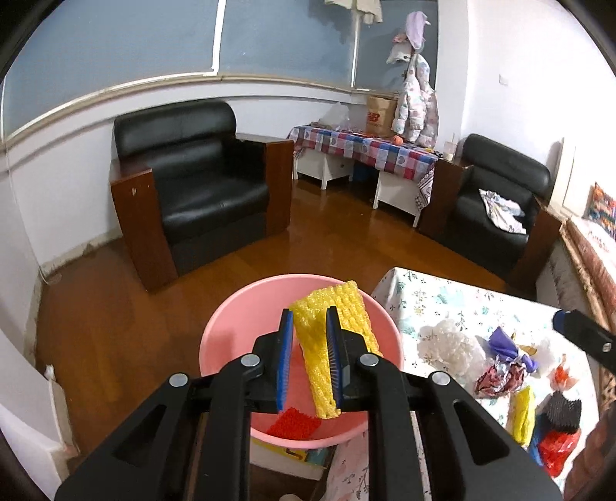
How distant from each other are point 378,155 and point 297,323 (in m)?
1.649

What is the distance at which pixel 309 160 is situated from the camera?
2.031m

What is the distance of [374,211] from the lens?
1760 millimetres

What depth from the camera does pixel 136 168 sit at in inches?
28.91

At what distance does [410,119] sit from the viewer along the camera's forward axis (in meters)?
1.463

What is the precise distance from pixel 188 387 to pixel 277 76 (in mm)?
2082

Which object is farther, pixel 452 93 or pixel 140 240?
pixel 452 93

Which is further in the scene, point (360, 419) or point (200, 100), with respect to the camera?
point (200, 100)

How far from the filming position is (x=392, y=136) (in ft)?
5.407

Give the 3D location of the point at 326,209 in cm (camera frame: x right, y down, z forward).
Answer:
(13.1, -32.5, 172.6)

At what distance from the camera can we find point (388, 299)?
362 mm

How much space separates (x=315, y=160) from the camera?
1986 mm

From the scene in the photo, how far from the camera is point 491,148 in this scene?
4.236 ft

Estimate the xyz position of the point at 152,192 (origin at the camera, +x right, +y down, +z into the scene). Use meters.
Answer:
(-0.597, -0.236, 0.739)

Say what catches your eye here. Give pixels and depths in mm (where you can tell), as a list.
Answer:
- red packet (558, 447)
- yellow foam net (312, 337)
- pink bucket (239, 320): 291 mm

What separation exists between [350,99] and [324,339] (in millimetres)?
2751

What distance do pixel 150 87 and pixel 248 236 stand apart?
1.148 meters

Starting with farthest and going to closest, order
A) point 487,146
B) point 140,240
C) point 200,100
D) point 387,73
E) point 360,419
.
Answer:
point 387,73
point 487,146
point 200,100
point 140,240
point 360,419
